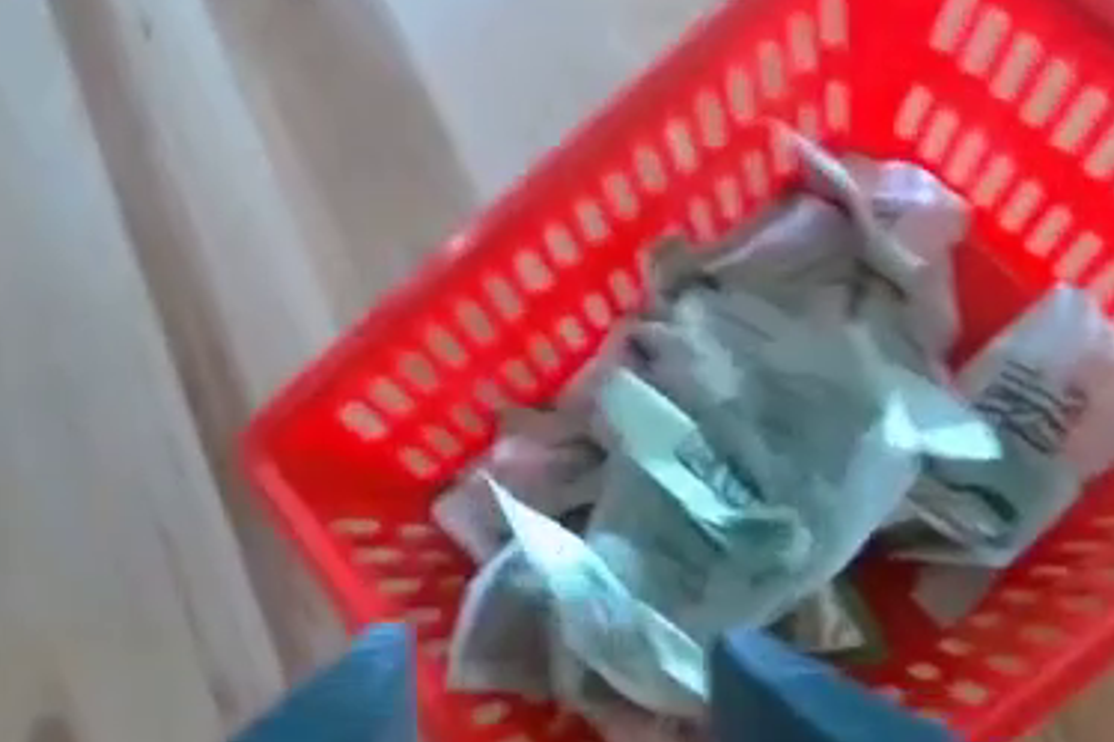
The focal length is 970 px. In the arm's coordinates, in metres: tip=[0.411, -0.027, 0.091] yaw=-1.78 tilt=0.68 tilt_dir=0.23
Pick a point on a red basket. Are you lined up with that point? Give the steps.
Red basket: pixel (540, 359)
Going straight down, the gripper lands at: (639, 681)
Gap right in the picture ≈ -0.020 m
Gap up in the picture ≈ 0.066 m
Picture right, in the arm's axes = (cos(yaw), sin(yaw)) = (cos(-1.78), sin(-1.78)) = (-0.208, -0.978)
Picture up, in the arm's axes = (-sin(yaw), cos(yaw)) = (0.978, -0.208)
Move = gap right × picture right + gap up × picture up = -0.020 × (-0.208, -0.978) + 0.066 × (0.978, -0.208) = (0.069, 0.006) m
Goal = tip + move = (0.411, -0.027) + (0.069, 0.006) = (0.480, -0.021) m
Distance to move = √(0.069² + 0.006²) = 0.069 m
Lined up (within 0.02 m)? 0.069 ≥ 0.02, so no
